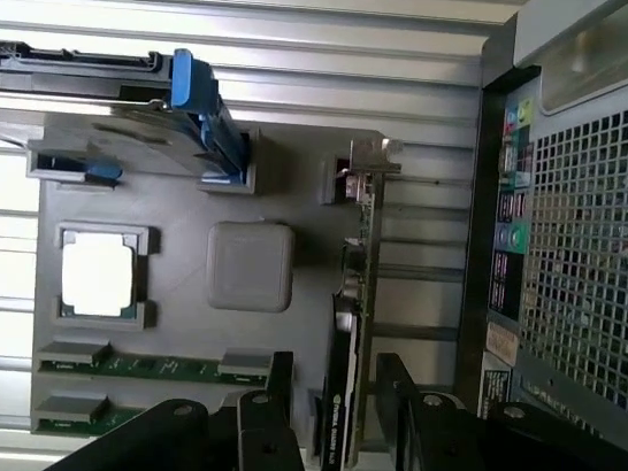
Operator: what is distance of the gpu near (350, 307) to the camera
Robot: Roughly 8.6 inches from the viewpoint.
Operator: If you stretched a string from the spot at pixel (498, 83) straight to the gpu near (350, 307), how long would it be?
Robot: The distance is about 6.3 inches.
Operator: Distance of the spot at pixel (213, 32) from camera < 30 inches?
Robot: yes
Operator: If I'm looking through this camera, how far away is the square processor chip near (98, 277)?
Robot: Somewhere near 10.6 inches.
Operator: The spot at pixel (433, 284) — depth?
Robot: Around 11.8 inches.
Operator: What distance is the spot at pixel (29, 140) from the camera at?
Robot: Maybe 7.7 inches.
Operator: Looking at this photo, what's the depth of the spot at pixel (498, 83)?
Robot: Approximately 10.4 inches.
